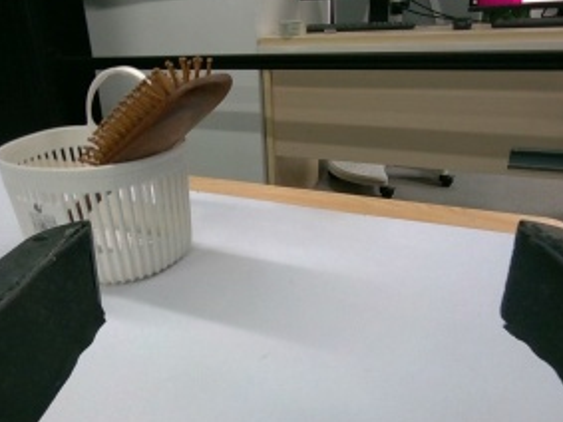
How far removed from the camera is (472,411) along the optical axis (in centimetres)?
22.4

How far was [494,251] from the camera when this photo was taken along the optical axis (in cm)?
36.8

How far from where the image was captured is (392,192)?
198.0 centimetres

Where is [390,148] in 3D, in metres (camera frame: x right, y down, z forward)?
(0.365, -0.210, 1.469)

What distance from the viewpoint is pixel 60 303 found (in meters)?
0.077

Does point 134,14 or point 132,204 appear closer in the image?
point 132,204

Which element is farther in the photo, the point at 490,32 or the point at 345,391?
the point at 490,32

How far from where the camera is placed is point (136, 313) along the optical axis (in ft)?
0.998

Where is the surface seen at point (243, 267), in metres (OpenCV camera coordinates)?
(-0.032, 0.047, 0.358)

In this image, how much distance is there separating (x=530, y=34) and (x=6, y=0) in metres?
1.574

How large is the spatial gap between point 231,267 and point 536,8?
5.018ft

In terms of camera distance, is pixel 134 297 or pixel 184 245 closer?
pixel 134 297

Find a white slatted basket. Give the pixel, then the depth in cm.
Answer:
[102,211], 30.9 cm

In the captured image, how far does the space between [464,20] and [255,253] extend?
1.289 m

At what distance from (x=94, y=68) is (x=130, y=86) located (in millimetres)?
331

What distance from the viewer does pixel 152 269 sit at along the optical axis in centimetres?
34.3

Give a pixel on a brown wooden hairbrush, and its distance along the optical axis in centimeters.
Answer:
(160, 110), 27.1 centimeters

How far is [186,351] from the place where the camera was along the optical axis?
26.8 centimetres

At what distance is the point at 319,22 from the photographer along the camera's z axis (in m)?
2.013
